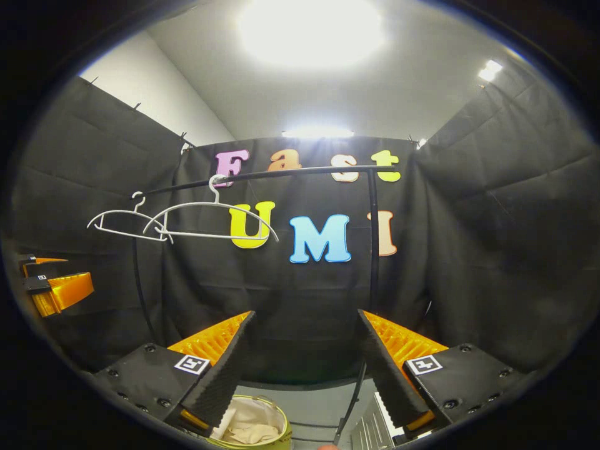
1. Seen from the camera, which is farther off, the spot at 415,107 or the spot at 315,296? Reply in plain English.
Of the spot at 415,107 and the spot at 315,296, the one with the larger depth is the spot at 415,107.
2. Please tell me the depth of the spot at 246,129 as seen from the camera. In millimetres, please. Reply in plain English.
The spot at 246,129 sits 2991 millimeters from the camera.
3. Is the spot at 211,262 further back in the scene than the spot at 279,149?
Nope
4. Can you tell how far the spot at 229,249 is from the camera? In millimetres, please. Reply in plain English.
The camera sees the spot at 229,249 at a depth of 1131 millimeters.
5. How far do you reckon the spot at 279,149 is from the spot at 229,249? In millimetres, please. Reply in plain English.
Straight-line distance, the spot at 279,149 to the spot at 229,249: 843 millimeters.
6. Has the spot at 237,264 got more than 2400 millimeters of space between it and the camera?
Nope
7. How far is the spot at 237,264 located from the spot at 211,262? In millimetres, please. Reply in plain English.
Measured point to point, the spot at 237,264 and the spot at 211,262 are 167 millimeters apart.
